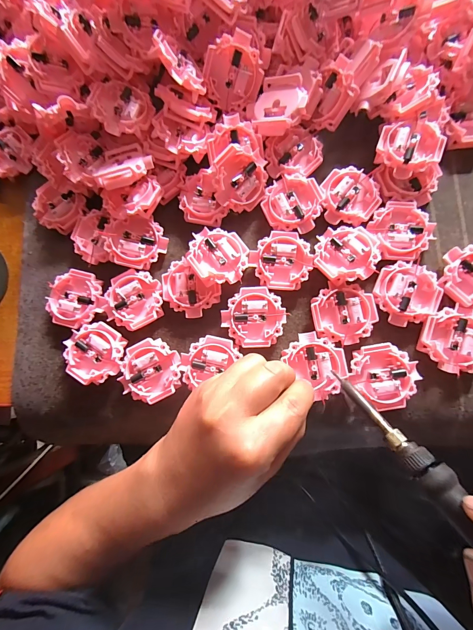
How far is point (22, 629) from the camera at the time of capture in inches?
7.84

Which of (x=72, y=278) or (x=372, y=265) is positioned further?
(x=72, y=278)

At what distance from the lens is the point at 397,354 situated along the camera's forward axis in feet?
0.766

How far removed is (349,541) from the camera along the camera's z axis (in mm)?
282

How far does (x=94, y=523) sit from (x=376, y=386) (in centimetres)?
24.7

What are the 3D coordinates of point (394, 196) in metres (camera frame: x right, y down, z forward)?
(0.143, -0.107, 0.255)

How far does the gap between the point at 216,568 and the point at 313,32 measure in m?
0.481

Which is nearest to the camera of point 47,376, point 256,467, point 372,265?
point 256,467

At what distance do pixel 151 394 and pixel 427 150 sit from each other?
32.1 centimetres

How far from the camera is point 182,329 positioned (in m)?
0.261

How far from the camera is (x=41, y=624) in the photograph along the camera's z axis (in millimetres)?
203

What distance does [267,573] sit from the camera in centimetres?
24.0

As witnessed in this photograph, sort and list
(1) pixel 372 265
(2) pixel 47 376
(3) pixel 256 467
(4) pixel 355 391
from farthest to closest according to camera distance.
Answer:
(2) pixel 47 376, (1) pixel 372 265, (4) pixel 355 391, (3) pixel 256 467

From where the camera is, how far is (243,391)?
6.94 inches

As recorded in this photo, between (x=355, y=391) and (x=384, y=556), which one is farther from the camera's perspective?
(x=384, y=556)

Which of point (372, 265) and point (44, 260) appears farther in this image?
point (44, 260)

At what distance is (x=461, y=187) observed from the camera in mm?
264

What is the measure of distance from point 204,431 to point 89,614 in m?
0.182

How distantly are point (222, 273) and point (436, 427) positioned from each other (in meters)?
0.227

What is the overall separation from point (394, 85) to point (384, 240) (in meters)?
0.133

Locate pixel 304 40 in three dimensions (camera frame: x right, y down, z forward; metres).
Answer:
(0.060, -0.245, 0.252)

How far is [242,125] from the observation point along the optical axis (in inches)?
9.87

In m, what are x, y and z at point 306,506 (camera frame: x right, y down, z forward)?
(0.079, 0.215, 0.317)
